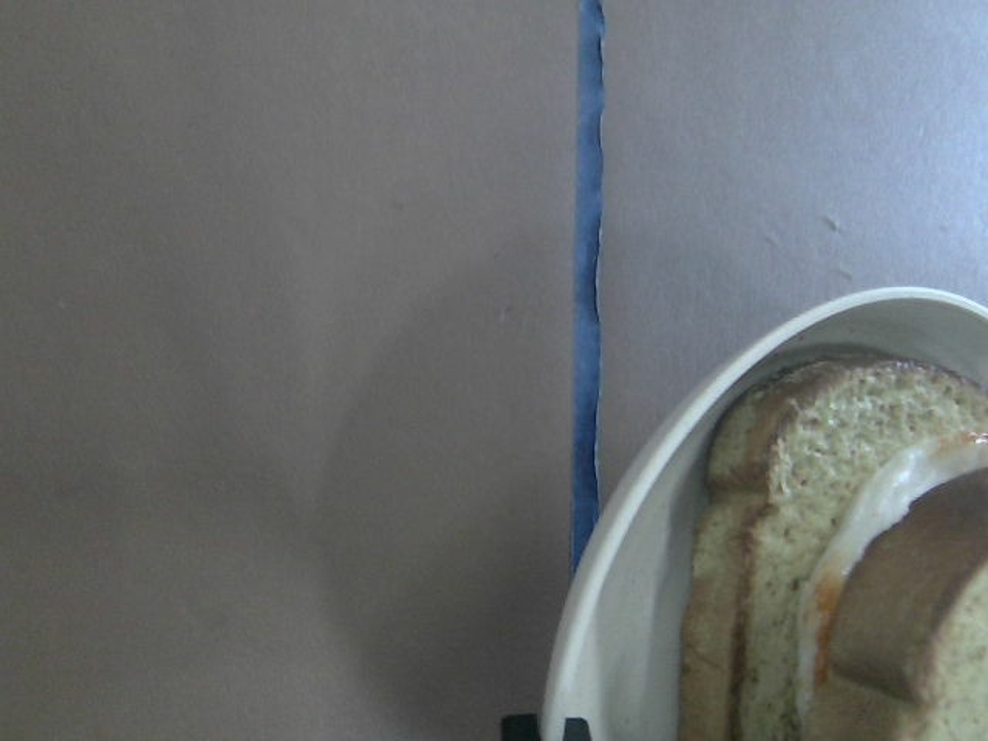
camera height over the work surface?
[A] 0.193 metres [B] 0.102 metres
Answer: A
